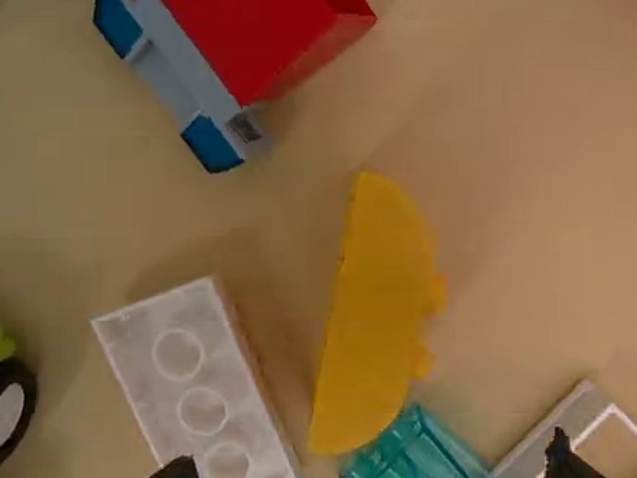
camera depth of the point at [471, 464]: 140 millimeters
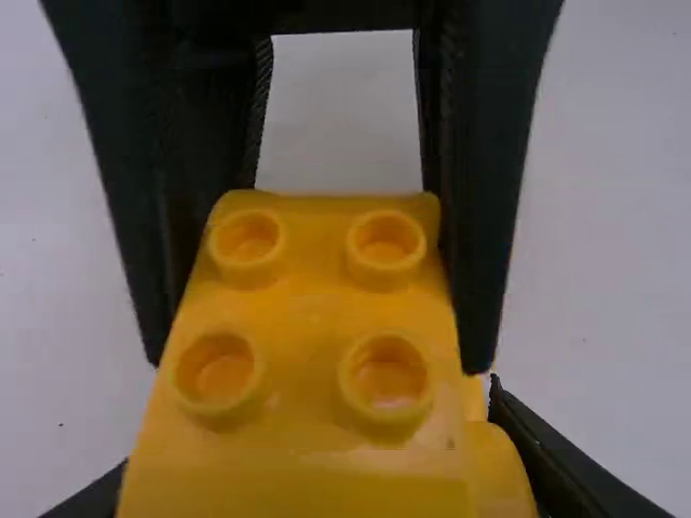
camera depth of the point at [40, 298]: 124 millimeters
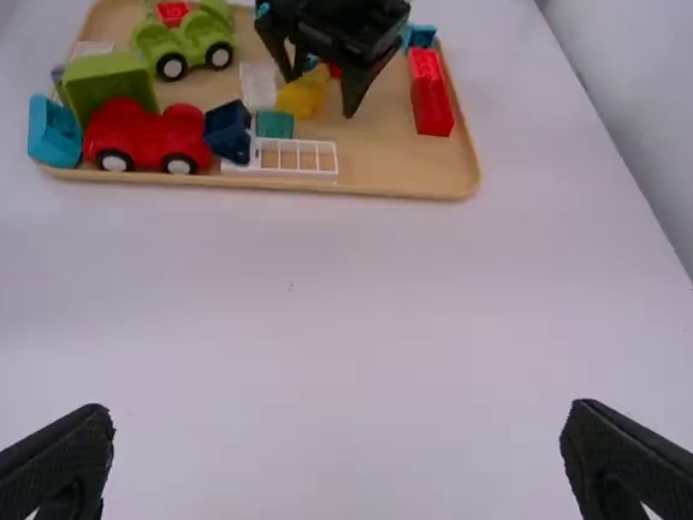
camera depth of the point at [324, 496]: 272 millimeters
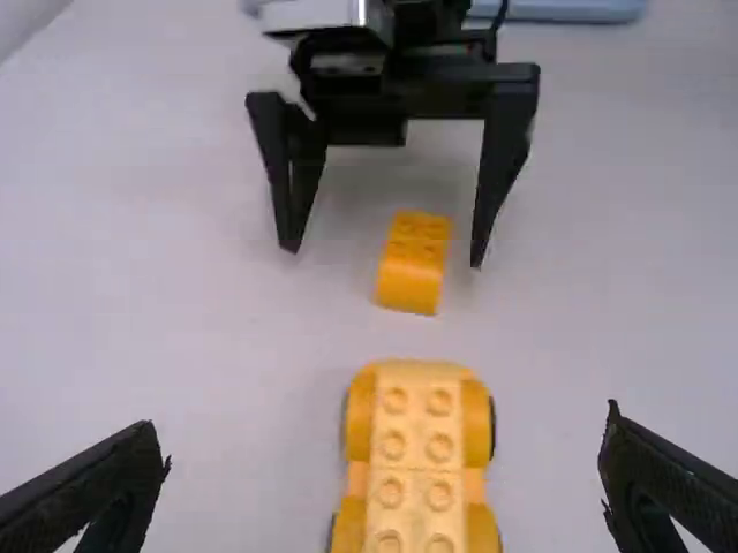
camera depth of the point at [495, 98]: 191 millimeters
